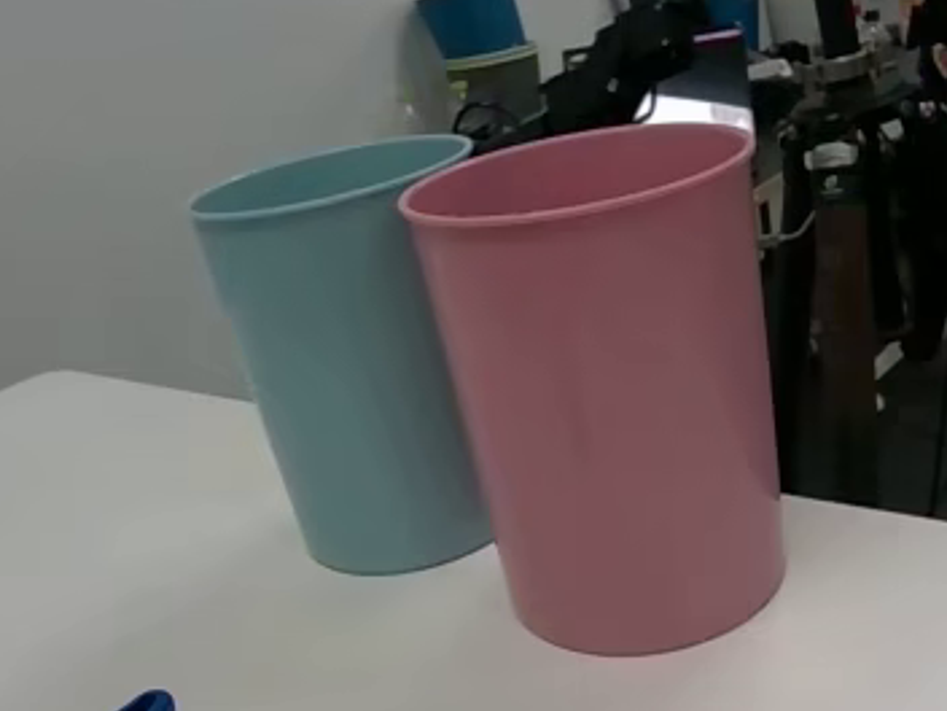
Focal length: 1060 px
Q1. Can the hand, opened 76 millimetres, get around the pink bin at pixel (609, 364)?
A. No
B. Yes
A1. A

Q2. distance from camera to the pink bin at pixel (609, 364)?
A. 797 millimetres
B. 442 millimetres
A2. B

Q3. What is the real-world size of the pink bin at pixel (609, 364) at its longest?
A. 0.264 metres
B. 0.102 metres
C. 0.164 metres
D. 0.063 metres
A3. A

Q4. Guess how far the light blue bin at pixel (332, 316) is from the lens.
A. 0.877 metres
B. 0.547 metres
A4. B

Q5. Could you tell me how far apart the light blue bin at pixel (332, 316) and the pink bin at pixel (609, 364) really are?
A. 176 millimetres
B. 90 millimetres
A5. A

